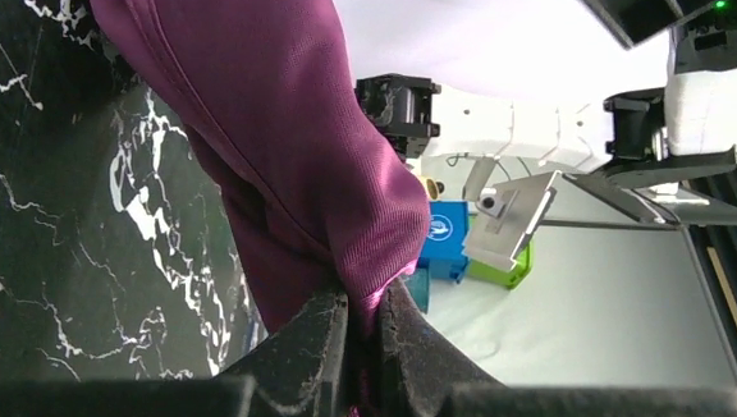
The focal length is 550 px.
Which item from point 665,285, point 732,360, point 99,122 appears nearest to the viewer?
point 99,122

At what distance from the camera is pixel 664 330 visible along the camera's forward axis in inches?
97.86

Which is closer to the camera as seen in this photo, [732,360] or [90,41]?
[90,41]

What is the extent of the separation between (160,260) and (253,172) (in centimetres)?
13.4

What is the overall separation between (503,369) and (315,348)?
2442mm

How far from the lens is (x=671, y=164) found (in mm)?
560

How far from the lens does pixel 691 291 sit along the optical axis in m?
2.60

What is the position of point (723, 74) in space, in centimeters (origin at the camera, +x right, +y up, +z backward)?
(28.5, 10.7, -43.9)

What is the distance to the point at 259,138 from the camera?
0.419 ft

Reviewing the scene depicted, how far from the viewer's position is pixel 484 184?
1059 mm

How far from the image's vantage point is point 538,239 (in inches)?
105.49

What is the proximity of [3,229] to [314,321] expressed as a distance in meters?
0.09

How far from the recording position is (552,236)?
2694 millimetres

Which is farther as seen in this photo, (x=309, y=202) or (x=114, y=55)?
(x=114, y=55)

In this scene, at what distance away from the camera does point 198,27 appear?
131 mm

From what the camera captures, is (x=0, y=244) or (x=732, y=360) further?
(x=732, y=360)

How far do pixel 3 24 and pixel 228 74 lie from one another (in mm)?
56

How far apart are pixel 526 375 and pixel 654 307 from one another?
0.72 meters

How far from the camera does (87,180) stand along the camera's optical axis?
17.6cm

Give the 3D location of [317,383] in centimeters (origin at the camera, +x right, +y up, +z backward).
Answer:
(-0.7, -2.3, -7.3)

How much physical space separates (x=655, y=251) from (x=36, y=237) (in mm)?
2963

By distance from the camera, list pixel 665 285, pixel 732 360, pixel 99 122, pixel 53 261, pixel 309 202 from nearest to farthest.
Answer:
pixel 309 202, pixel 53 261, pixel 99 122, pixel 732 360, pixel 665 285

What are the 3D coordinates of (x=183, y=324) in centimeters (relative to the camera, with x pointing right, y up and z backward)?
(-9.4, -5.9, -28.0)
